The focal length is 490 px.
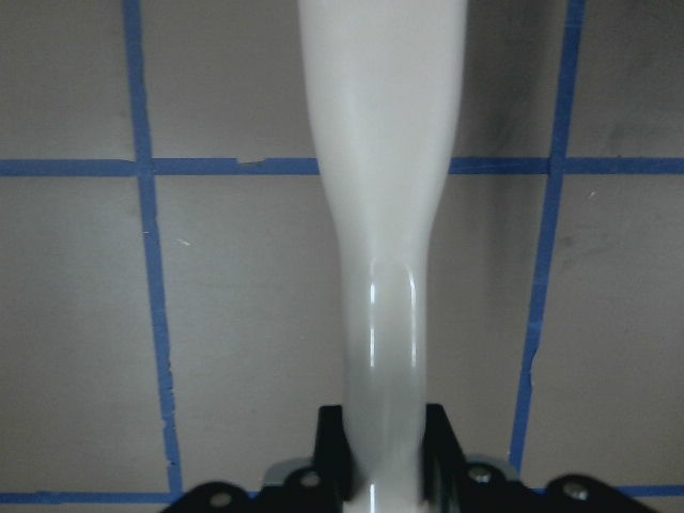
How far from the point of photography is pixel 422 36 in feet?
0.375

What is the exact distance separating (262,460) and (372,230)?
28.4cm

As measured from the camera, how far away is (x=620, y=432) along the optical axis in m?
0.352

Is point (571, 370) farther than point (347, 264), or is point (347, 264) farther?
point (571, 370)

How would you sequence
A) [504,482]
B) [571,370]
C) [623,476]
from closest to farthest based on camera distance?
[504,482], [571,370], [623,476]

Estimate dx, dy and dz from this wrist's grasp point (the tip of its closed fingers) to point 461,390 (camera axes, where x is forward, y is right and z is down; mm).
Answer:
(179, 66, 34)

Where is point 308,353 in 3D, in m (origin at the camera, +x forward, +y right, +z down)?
(0.328, -0.027, 0.067)

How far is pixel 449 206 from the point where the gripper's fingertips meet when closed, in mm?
174

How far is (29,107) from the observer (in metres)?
0.279

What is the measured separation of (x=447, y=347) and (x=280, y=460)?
5.68 inches

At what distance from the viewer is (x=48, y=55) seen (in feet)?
0.892

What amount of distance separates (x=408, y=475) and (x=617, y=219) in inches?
9.64

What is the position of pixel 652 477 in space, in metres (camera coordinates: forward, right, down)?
(0.364, 0.226, 0.166)

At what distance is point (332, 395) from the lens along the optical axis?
0.339 meters

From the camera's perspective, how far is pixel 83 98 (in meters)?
0.279

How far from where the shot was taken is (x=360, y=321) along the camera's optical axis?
0.126m

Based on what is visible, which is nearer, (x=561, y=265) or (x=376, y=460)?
(x=376, y=460)

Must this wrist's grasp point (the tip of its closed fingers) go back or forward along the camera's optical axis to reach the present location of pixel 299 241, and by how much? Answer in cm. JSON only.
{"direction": "forward", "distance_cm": 14.6}

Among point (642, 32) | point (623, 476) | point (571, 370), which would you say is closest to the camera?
point (642, 32)

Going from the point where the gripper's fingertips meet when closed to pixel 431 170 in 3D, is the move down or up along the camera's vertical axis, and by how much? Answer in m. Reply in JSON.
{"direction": "up", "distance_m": 0.081}

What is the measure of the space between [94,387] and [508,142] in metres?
0.311

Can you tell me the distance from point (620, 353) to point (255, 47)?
303 mm

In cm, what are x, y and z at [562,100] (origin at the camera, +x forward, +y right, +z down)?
(28.5, 12.4, -8.8)

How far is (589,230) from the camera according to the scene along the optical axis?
308 millimetres

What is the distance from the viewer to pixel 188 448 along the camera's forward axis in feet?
1.143

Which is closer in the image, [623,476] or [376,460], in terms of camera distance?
[376,460]

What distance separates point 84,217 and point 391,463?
0.253 m
